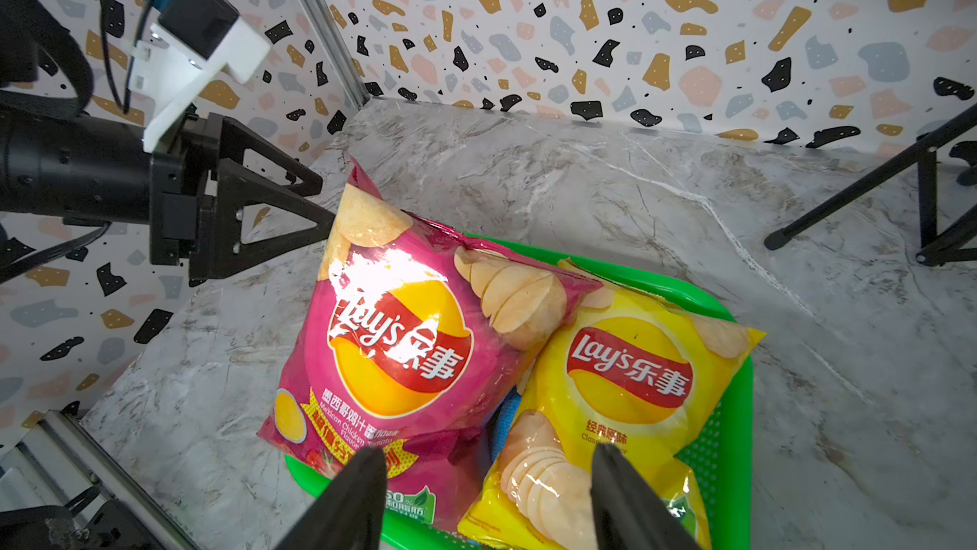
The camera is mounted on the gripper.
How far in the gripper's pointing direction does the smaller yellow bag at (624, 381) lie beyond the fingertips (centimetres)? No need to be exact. 12 cm
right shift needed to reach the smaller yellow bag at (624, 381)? yep
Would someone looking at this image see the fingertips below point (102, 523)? nope
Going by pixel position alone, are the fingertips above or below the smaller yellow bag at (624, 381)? below
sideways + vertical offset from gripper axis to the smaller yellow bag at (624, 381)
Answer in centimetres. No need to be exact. 9 cm right / 9 cm down
